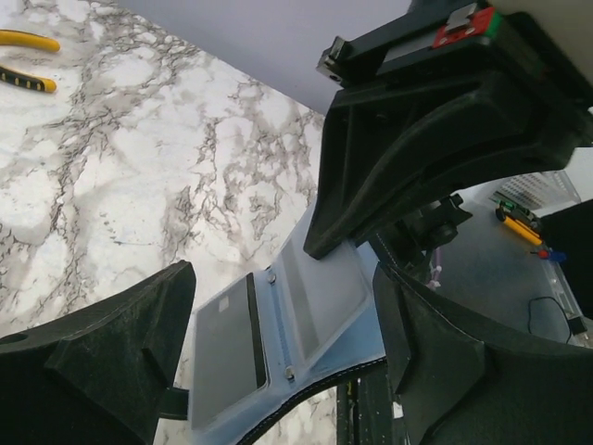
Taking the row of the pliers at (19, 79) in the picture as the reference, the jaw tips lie below it.
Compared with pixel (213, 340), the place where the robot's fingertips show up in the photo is higher.
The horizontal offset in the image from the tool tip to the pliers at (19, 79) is 0.286 m to the left.
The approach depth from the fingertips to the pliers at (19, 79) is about 0.279 m.
